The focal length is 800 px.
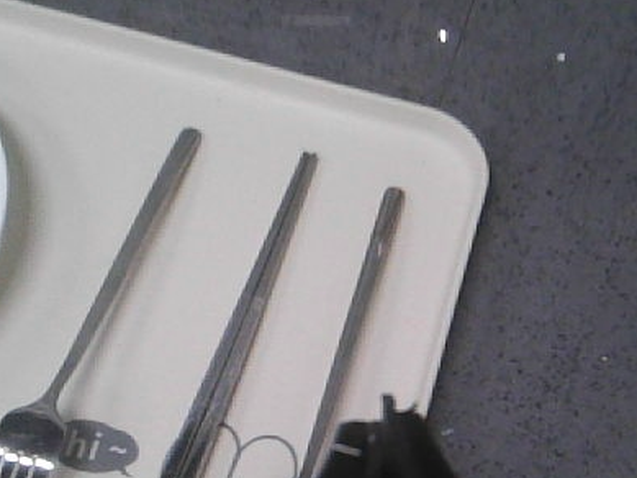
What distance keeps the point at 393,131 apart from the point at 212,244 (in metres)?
0.099

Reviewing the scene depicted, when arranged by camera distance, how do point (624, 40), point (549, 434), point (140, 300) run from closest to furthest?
point (549, 434)
point (140, 300)
point (624, 40)

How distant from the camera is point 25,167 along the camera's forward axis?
0.361 meters

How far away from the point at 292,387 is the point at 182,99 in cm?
15.1

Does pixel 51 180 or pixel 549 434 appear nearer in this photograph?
pixel 549 434

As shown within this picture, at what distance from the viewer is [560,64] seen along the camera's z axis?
1.300ft

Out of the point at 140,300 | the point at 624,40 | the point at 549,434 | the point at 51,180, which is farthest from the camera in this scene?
the point at 624,40

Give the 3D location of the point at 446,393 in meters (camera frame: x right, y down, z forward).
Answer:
(0.049, 0.060, 0.308)

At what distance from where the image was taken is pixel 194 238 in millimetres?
343

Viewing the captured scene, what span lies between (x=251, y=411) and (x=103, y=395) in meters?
0.056

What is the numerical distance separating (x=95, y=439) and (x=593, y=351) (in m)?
0.194

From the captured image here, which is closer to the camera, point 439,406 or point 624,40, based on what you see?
point 439,406

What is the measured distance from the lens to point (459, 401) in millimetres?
306

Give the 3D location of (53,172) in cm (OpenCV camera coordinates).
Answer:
(-11.4, -2.9, 36.0)

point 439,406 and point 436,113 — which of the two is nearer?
point 439,406

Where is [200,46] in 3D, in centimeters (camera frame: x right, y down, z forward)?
(-5.7, -9.4, 40.1)

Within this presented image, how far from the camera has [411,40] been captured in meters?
0.405

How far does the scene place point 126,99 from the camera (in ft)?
1.249

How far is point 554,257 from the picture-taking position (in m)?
0.339

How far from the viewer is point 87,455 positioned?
29.7 centimetres

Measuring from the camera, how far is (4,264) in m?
0.338

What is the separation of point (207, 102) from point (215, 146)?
0.025m

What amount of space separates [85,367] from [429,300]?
13.7 centimetres
